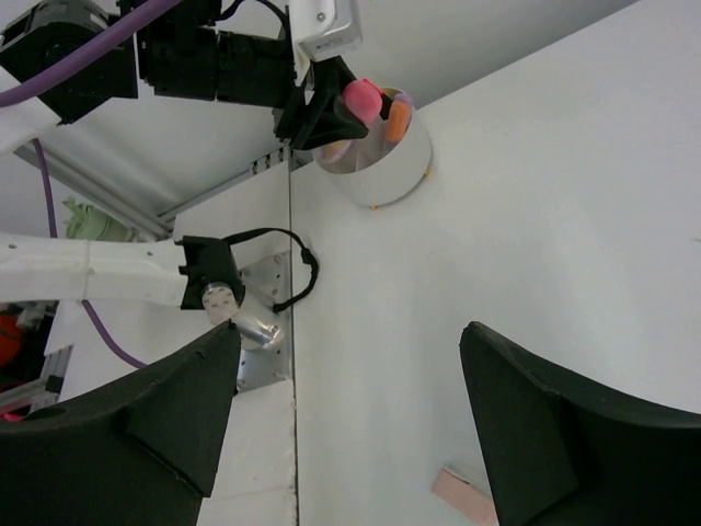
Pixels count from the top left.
**Question:** distance from camera to point x=374, y=269? Answer in a sentence.
**Answer:** The distance between the lens and point x=374, y=269 is 57.4 centimetres.

**Question:** From where the camera sits, does point x=44, y=121 lie nearer than point x=248, y=333? Return a boolean.
**Answer:** true

**Question:** Is it point x=85, y=126 or point x=587, y=493 that's farther from the camera? Answer in a sentence.
**Answer:** In terms of distance to the camera, between point x=85, y=126 and point x=587, y=493 the larger belongs to point x=85, y=126.

